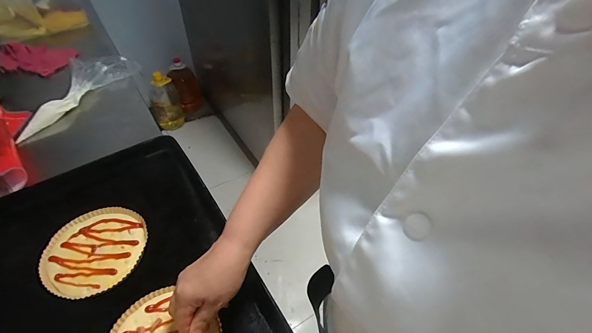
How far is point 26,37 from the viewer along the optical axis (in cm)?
102.8

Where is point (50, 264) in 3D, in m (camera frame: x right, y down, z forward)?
(-0.373, 0.148, 0.485)

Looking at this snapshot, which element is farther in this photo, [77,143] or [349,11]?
[77,143]

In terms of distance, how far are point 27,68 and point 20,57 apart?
0.038m

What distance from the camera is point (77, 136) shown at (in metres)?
0.738

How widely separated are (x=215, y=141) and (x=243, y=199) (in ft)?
5.494

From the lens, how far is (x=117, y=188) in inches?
23.16

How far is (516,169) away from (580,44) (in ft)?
0.161

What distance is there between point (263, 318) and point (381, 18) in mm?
406

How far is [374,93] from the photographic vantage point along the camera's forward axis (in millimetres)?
187

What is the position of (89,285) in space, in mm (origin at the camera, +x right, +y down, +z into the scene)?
(-298, 173, 462)

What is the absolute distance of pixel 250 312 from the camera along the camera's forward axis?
0.445 meters

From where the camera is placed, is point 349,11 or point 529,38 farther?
point 349,11

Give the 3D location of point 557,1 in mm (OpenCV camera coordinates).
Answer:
(96, -61, 118)

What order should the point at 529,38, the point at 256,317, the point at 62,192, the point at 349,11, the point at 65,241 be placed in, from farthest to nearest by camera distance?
the point at 62,192, the point at 65,241, the point at 256,317, the point at 349,11, the point at 529,38

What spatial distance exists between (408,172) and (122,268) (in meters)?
0.475

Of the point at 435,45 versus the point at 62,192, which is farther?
the point at 62,192

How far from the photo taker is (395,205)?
168mm

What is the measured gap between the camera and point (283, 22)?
0.944 meters

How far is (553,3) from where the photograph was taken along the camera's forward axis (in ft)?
0.389

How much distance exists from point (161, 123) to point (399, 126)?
2.099m

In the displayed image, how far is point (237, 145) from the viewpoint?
2.015 metres

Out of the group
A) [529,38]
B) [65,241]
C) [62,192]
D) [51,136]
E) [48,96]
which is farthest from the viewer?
[48,96]
